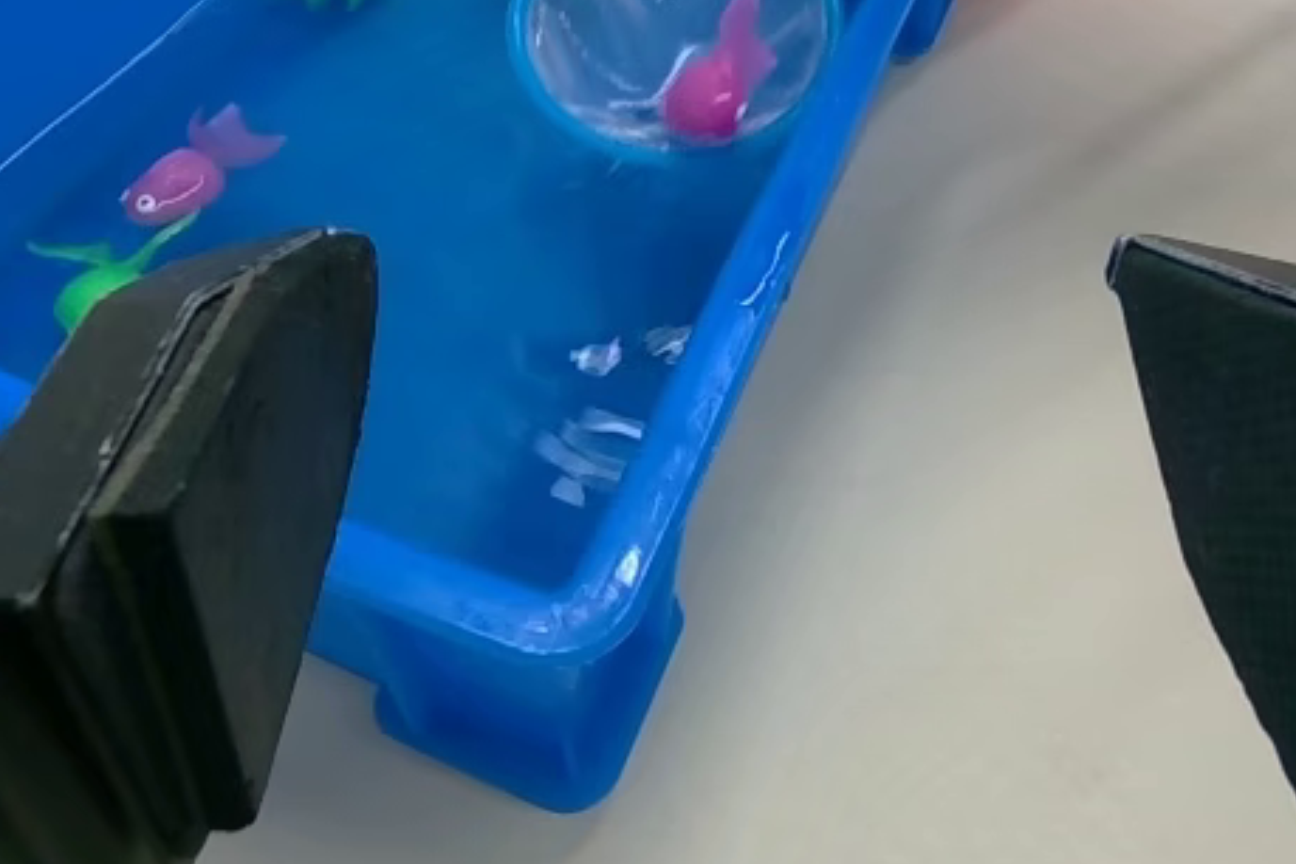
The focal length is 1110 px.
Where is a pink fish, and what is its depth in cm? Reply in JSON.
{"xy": [187, 179], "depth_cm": 25.5}
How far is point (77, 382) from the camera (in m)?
0.06
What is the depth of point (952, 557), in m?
0.22
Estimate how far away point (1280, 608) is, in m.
0.07
